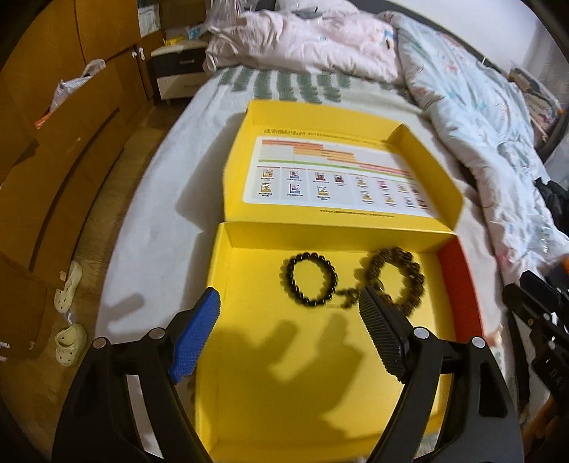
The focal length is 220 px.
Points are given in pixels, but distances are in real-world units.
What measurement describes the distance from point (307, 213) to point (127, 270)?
26.6cm

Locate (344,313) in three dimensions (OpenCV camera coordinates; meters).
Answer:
(0.070, 0.097, 0.245)

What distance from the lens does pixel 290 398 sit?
0.619 feet

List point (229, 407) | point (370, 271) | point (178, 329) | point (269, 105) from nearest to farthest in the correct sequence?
point (178, 329) < point (229, 407) < point (370, 271) < point (269, 105)

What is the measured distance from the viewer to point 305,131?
401mm

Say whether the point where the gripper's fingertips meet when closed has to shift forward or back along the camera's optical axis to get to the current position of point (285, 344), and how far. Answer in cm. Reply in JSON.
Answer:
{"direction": "forward", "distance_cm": 9.3}

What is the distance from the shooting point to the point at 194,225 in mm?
284

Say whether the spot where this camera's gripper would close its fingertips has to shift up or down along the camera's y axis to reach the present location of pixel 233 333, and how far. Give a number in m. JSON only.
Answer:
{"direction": "down", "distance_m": 0.081}

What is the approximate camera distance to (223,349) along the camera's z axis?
0.707ft

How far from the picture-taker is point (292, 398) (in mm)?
189

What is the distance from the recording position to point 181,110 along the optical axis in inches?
45.93

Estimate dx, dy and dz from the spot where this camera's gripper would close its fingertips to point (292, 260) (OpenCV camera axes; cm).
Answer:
(0.8, 0.1, 14.3)

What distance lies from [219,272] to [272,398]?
0.153 meters

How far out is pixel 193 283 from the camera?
245 millimetres

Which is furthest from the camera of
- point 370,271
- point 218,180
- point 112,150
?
point 112,150

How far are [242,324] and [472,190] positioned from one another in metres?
0.546

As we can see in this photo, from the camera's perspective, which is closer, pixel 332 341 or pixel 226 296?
pixel 332 341

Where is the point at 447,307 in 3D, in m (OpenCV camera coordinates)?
(0.243, 0.112, 0.250)

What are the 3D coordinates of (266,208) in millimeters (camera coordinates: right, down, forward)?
(-23, -28, 259)

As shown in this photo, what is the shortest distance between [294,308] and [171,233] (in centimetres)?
19.4

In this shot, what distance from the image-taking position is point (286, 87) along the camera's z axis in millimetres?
514

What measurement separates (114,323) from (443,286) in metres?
0.485

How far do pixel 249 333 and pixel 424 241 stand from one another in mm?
268

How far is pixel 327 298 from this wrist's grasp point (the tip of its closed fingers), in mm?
135

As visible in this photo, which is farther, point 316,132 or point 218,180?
point 316,132

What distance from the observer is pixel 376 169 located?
0.336 m
